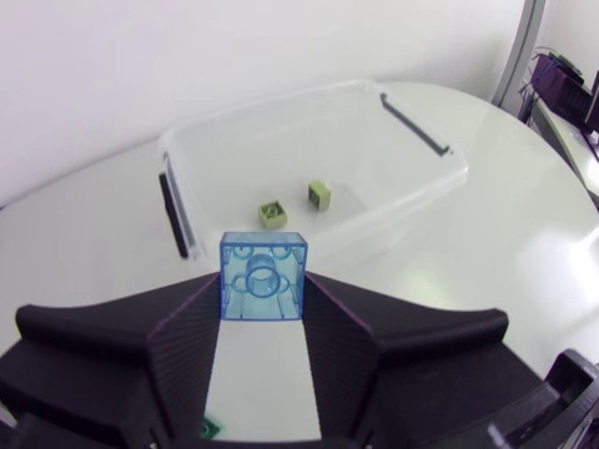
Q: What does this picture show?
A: A gripper with dark fingers holds a translucent blue block in front of a clear plastic bin on a white table.
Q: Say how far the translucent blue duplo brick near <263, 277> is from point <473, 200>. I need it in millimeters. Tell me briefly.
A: About 518mm.
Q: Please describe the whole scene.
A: Two dark gripper fingers pinch a see-through blue block above a white table with a rounded edge. Behind it is a clear plastic bin with dark handles, and two small greenish blocks can be seen in the bin area. A white wall runs along the back, and some dark equipment with cables is at the upper right.
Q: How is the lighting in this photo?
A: The scene is brightly lit, with the white table and wall looking washed out in places.
